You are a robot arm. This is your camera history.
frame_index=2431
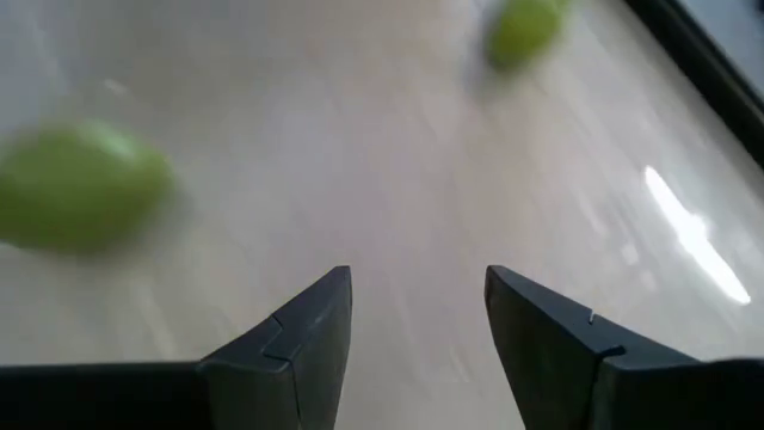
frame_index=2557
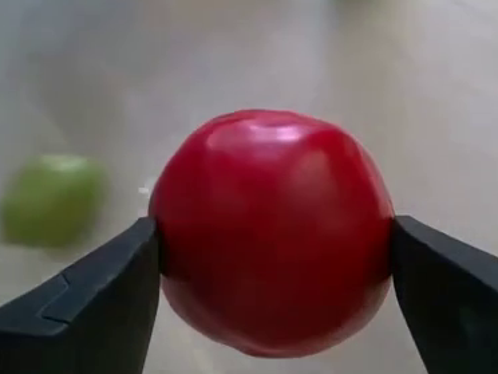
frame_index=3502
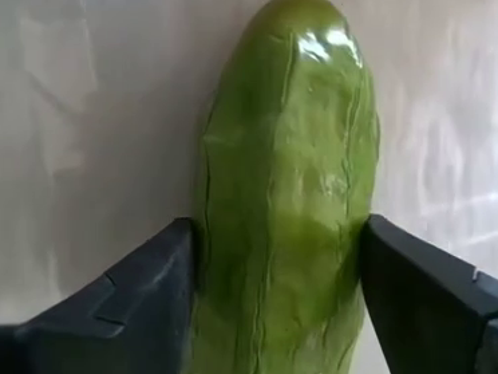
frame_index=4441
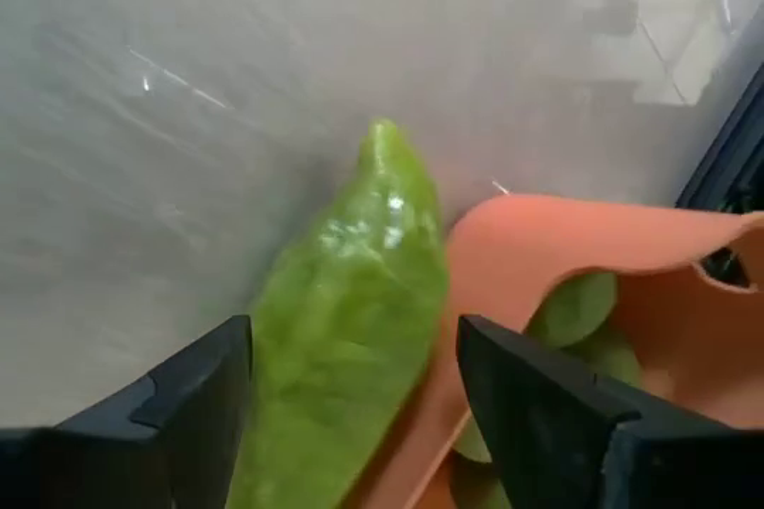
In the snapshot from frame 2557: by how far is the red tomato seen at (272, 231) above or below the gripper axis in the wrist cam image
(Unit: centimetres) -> 0.8cm up
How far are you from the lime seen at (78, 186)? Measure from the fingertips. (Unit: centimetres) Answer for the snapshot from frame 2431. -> About 12.0cm
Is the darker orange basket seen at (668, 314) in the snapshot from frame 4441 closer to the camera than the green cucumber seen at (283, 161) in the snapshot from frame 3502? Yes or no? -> No
